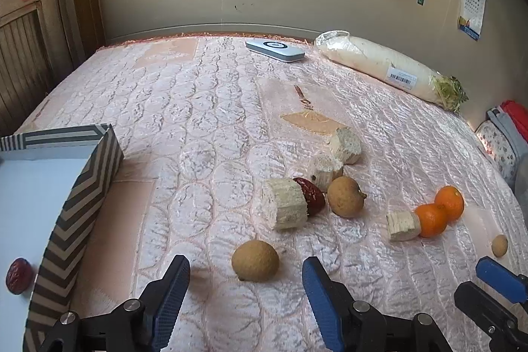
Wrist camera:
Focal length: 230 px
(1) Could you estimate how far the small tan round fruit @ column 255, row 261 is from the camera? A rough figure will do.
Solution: 0.11 m
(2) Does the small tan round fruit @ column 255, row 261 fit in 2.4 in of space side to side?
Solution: Yes
